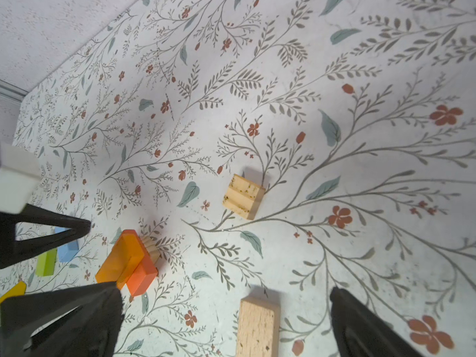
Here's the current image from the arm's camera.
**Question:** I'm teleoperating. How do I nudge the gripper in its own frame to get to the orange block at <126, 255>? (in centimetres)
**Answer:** In gripper coordinates, the offset from the fingertips to the orange block at <126, 255> is 9.7 cm left, 7.8 cm down and 10.2 cm forward.

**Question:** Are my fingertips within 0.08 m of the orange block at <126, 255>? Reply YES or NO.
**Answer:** NO

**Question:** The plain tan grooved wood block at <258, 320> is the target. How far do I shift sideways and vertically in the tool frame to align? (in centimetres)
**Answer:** Move the gripper 2.6 cm right and 7.9 cm down.

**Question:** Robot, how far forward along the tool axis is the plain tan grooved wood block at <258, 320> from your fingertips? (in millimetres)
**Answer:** 42 mm or so.

